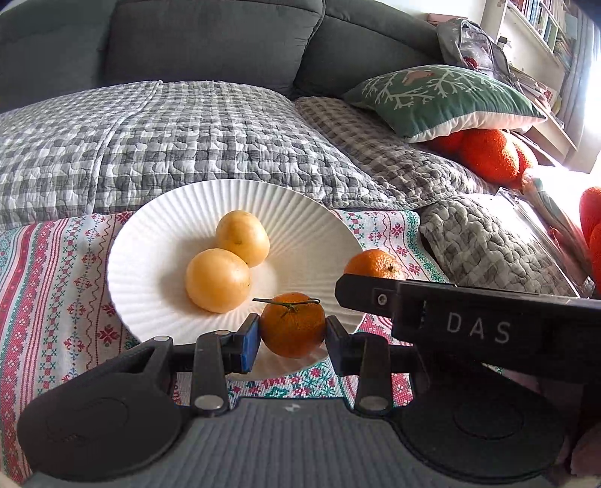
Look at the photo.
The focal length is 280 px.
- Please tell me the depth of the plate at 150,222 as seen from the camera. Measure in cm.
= 22.4
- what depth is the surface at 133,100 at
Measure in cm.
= 42.3
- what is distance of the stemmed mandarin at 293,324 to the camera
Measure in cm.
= 13.3
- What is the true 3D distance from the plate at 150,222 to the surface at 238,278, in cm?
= 10.4
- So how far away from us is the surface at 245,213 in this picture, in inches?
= 8.9
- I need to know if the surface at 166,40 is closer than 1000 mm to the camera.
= Yes
